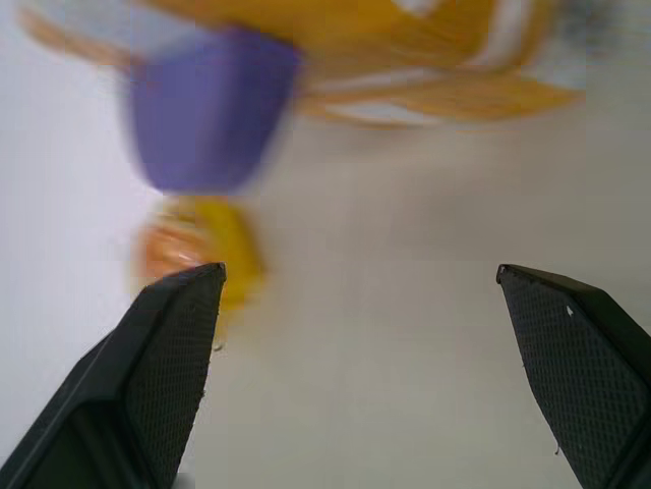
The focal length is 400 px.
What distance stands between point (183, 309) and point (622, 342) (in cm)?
7.5

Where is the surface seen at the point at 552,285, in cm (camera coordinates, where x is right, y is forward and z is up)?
(4.7, 8.1, -0.8)

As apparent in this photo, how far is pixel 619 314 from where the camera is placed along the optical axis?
69mm

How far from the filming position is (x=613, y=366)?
0.206 ft

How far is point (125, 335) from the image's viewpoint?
0.064 metres

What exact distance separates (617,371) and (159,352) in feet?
0.241

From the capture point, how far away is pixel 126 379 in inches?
2.27

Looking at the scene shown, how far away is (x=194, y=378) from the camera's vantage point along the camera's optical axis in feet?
0.263

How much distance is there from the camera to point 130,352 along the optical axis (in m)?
0.061

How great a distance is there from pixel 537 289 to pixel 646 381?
0.029 meters

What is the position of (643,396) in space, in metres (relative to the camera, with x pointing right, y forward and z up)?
(0.047, 0.058, -0.022)

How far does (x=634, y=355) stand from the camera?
62 millimetres

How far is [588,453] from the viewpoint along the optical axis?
0.229ft

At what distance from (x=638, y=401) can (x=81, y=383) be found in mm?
82

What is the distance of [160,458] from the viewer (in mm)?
65

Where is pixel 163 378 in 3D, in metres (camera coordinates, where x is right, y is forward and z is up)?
(-0.027, 0.067, -0.022)
